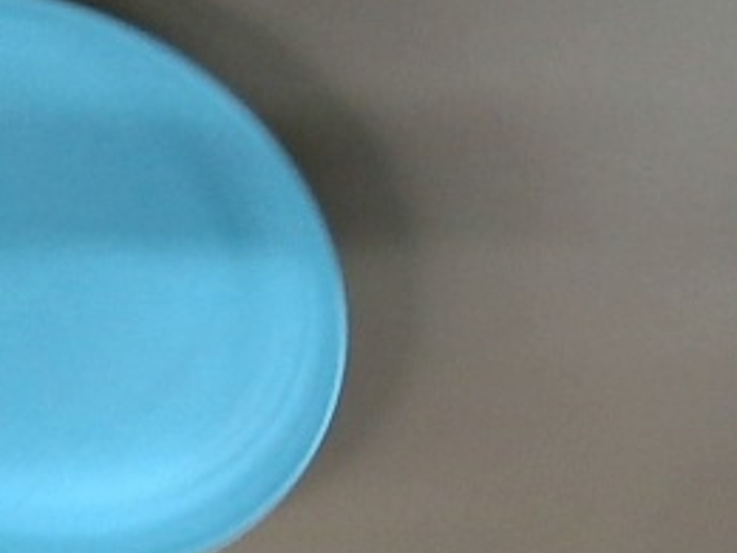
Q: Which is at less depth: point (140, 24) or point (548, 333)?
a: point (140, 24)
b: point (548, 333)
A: a
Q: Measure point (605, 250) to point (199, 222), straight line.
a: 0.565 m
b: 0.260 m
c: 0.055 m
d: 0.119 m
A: d
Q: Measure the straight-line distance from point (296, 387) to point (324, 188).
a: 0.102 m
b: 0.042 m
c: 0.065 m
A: c
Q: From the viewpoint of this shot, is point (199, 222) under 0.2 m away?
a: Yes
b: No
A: b
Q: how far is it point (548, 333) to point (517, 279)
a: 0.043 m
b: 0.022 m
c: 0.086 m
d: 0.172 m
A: b
